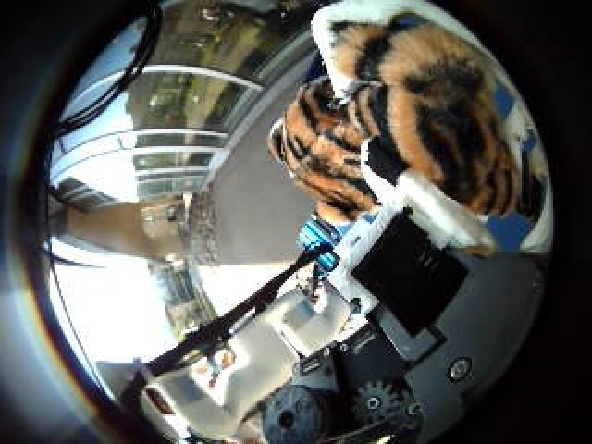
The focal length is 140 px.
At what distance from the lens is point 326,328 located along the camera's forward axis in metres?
0.275

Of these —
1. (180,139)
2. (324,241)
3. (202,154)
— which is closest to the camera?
(324,241)

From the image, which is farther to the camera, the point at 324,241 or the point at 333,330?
the point at 324,241

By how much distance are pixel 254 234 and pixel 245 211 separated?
46.0 centimetres

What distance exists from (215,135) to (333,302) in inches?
114.03

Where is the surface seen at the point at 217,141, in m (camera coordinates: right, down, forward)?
(-1.489, -1.470, 2.278)

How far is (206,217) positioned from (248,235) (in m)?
2.858

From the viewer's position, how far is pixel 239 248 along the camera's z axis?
114.44 inches

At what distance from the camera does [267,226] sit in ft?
6.757

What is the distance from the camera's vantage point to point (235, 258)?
3155mm

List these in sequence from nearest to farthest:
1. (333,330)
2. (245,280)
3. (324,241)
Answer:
(333,330) → (324,241) → (245,280)

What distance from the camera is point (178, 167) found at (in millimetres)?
2524

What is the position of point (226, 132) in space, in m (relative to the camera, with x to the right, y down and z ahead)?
(-1.190, -1.495, 2.061)

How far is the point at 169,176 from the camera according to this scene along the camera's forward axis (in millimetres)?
2662

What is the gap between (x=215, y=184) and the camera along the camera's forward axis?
3491 mm

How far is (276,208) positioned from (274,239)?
1.520ft

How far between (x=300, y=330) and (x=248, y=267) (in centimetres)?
276.1

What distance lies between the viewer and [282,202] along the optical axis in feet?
5.793

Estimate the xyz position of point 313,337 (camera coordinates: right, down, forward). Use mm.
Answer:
(42, 270, 255)

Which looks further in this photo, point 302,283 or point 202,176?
point 202,176

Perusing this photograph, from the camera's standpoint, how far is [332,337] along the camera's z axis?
266mm

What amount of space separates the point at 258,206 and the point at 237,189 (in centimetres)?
76.6

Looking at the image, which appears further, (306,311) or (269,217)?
(269,217)
